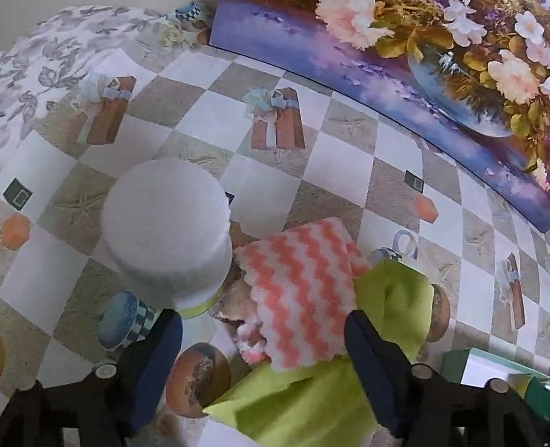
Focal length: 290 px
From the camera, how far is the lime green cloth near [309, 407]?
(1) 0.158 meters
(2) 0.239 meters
(1)
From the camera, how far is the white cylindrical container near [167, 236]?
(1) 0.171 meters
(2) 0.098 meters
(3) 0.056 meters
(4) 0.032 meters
(2)
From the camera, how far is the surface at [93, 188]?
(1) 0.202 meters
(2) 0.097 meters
(1)
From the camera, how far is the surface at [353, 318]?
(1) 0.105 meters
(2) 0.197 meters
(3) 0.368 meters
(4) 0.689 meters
(1)
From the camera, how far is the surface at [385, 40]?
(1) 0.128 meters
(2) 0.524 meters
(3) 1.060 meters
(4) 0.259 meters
(4)
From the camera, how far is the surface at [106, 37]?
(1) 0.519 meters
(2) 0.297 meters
(2)
